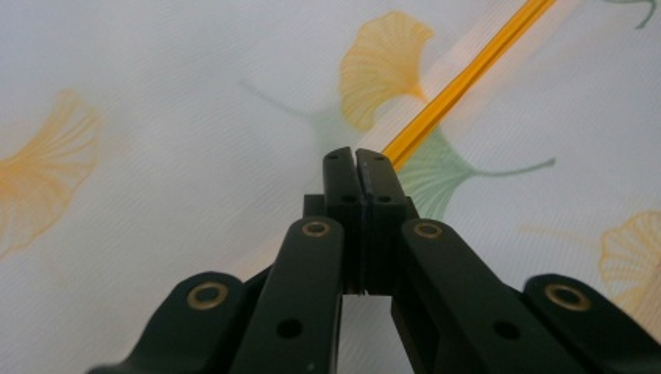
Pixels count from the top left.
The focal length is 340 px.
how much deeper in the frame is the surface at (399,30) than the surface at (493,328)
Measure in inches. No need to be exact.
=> About 3 in.
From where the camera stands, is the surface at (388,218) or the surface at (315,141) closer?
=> The surface at (388,218).
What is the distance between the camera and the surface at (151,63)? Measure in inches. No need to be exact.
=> About 5 in.
